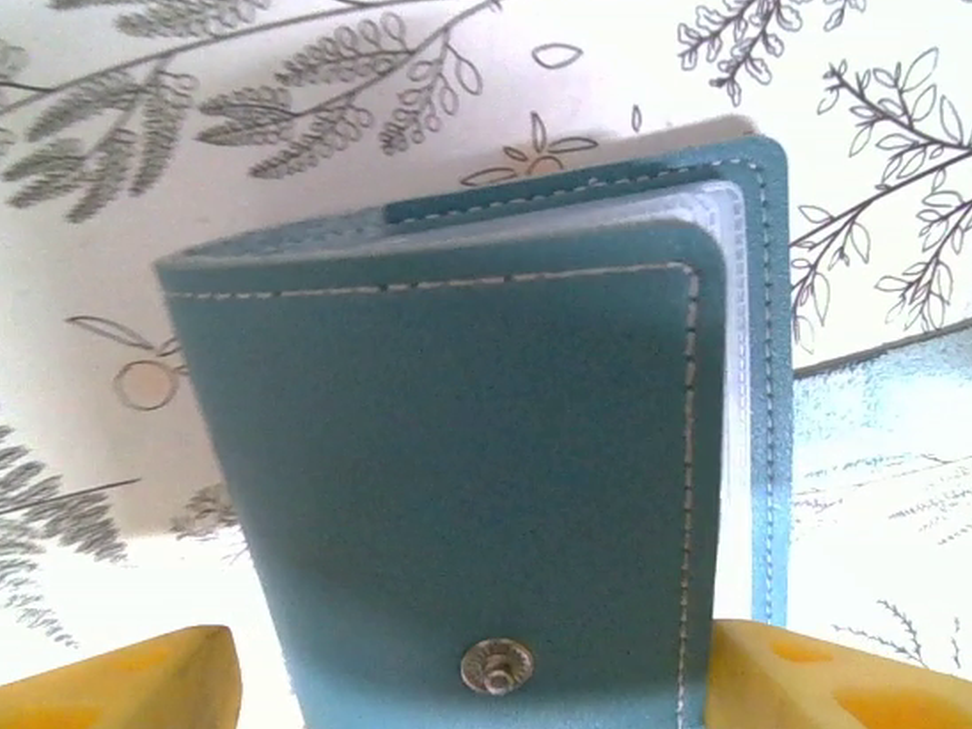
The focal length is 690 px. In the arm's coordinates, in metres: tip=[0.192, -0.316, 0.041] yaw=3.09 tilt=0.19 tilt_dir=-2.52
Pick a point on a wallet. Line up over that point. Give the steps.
Wallet: pixel (495, 408)
Going straight down, the gripper lands at: (466, 653)
Gap right in the picture ≈ 0.002 m
Gap up in the picture ≈ 0.038 m
Picture right, in the arm's axes = (cos(yaw), sin(yaw)) = (cos(3.09), sin(3.09)) = (-0.999, 0.052)
Picture up, in the arm's axes = (-sin(yaw), cos(yaw)) = (-0.052, -0.999)
Move = gap right * picture right + gap up * picture up = 0.002 * (-0.999, 0.052) + 0.038 * (-0.052, -0.999) = (-0.004, -0.038) m
Goal = tip + move = (0.192, -0.316) + (-0.004, -0.038) = (0.188, -0.354) m
Length of the move = sqrt((-0.004)^2 + (-0.038)^2) = 0.038 m
Lined up before the move (within 0.02 m)? 0.038 >= 0.02, so no
